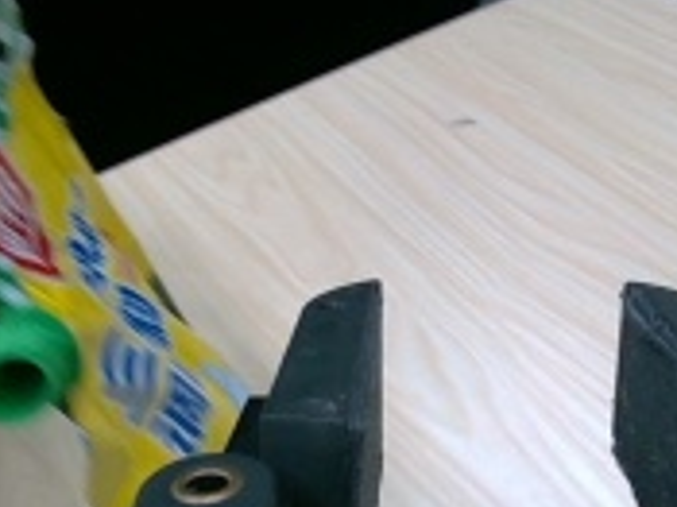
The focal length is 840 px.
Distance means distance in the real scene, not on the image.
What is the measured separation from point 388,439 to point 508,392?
5.8 centimetres

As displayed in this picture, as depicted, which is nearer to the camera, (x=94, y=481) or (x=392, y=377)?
(x=94, y=481)

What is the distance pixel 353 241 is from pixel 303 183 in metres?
0.06

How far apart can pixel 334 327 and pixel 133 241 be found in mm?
210

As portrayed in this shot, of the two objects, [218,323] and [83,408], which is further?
[218,323]

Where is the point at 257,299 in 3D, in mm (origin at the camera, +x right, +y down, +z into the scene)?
(-41, 24, 440)

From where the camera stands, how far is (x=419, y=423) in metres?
0.36

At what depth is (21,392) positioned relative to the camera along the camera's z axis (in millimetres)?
181

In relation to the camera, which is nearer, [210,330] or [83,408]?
[83,408]

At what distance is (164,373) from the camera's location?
0.23m

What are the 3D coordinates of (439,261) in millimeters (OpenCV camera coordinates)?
(53, 4, 439)

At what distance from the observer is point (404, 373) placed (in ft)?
1.27

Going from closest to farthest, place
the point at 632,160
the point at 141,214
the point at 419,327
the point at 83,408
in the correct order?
the point at 83,408
the point at 419,327
the point at 632,160
the point at 141,214

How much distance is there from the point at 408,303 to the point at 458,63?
229 millimetres

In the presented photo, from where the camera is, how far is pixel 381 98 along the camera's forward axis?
561 mm

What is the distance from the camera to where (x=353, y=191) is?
49.2cm

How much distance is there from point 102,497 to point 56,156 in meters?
0.11

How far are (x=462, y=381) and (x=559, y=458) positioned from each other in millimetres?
59

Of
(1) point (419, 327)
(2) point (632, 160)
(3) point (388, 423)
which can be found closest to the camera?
(3) point (388, 423)

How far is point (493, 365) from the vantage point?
0.38 m

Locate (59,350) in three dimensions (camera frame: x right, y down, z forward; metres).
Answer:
(-0.058, 0.020, 0.182)

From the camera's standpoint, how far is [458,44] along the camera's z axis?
597mm

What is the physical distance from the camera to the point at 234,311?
0.44 metres
